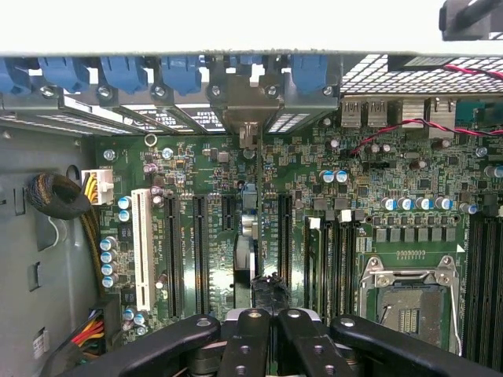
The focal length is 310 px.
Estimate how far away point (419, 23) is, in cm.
7.2
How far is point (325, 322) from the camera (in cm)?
23.2
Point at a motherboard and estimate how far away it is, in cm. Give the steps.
Pixel: (362, 232)
Edge pixels: (100, 221), (469, 233)
Span in the image = √((469 - 100)² + (233 - 221)²) = 369 px
Actual span ≈ 27.4 cm
Distance from the camera = focal length × actual span / span in the image = 310 × 27.4 / 369 = 23.0 cm
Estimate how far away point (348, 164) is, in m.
0.22
